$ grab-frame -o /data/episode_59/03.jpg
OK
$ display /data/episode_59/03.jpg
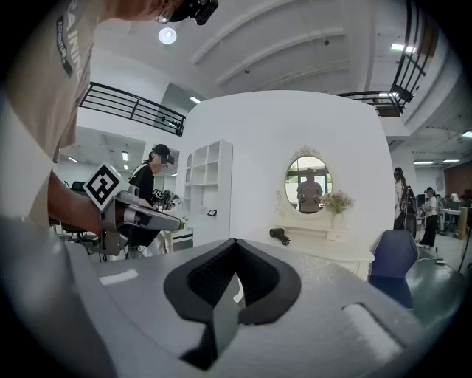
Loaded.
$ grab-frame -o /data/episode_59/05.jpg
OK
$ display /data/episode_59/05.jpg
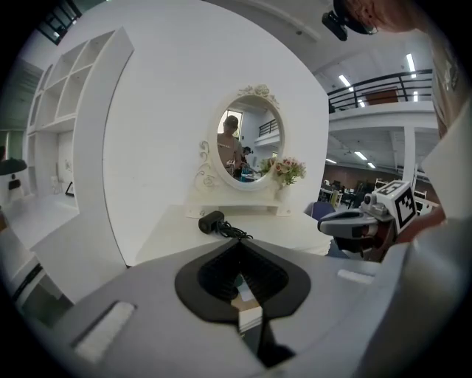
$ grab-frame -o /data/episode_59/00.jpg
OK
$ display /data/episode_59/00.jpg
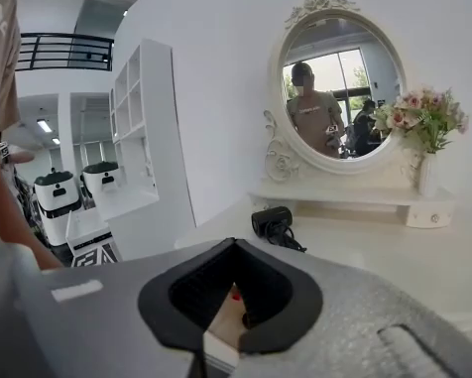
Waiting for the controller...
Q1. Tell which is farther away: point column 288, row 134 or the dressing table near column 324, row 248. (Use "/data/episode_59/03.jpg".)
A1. point column 288, row 134

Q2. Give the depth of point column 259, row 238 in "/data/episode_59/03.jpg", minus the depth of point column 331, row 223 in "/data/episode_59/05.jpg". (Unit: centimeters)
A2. 72.1 centimeters

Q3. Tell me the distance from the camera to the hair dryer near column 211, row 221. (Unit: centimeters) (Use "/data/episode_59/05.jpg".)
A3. 43.6 centimeters

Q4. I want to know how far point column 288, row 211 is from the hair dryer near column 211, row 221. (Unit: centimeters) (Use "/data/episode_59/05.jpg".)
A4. 53.3 centimeters

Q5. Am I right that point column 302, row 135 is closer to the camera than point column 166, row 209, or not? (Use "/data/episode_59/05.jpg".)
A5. no

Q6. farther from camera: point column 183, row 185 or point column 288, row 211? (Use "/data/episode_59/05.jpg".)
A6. point column 288, row 211

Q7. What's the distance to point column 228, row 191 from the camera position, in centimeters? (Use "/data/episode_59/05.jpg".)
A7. 68.3 centimeters

